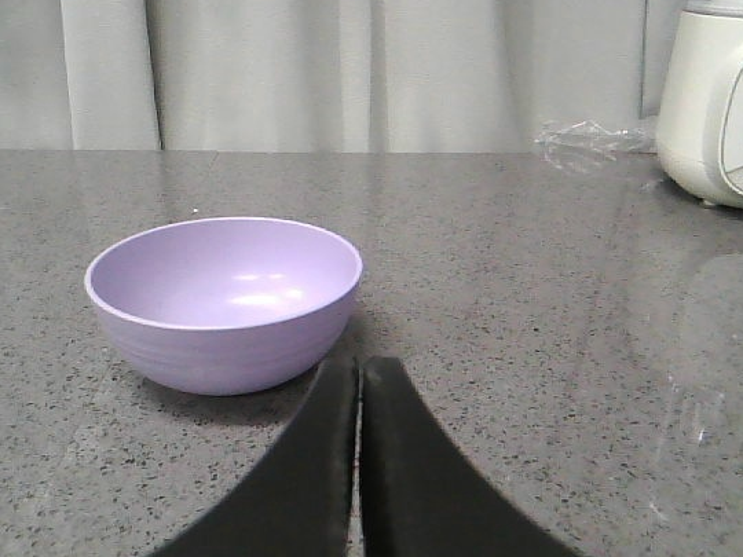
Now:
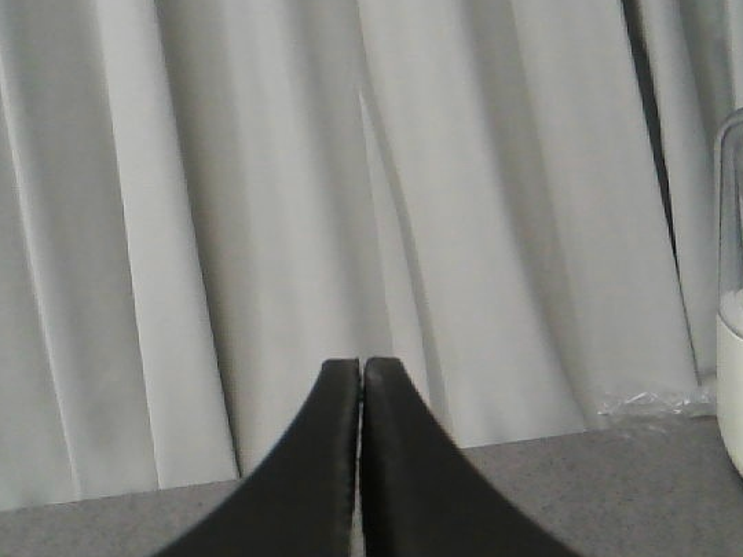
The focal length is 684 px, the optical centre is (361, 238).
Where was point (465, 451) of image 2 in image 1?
[399, 156]
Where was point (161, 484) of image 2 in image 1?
[76, 146]
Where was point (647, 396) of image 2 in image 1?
[587, 128]
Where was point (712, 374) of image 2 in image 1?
[654, 106]
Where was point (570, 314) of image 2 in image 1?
[528, 31]
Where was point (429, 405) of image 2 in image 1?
[369, 106]
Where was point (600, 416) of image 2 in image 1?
[536, 143]
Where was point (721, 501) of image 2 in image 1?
[644, 195]
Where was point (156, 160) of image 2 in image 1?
out of view
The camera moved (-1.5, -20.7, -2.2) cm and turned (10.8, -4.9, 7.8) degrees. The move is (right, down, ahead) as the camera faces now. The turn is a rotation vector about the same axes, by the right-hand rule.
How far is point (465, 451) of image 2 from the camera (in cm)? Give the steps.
In image 1: (399, 156)
Lens distortion: small
Corrected for the turn = (399, 156) rotated by (-10.8, 4.9, -7.8) degrees = (455, 277)
Shift in y = 277 - 451 = -174 px
Pixels from centre = 277 - 238 = 39 px
Depth = (focal length * move down - pixels from centre * move ahead) / shift = (684 * (-20.7) - 39 * (-2.2)) / (-174) = (-14158.8 - (-85.8)) / (-174) = -14073 / (-174) = 80.9 cm
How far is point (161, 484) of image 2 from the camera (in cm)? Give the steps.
In image 1: (76, 146)
Lens distortion: small
Corrected for the turn = (76, 146) rotated by (-10.8, 4.9, -7.8) degrees = (142, 310)
Shift in y = 310 - 484 = -174 px
Pixels from centre = 310 - 238 = 72 px
Depth = (focal length * move down - pixels from centre * move ahead) / shift = (684 * (-20.7) - 72 * (-2.2)) / (-174) = (-14158.8 - (-158.4)) / (-174) = -14000.4 / (-174) = 80.5 cm
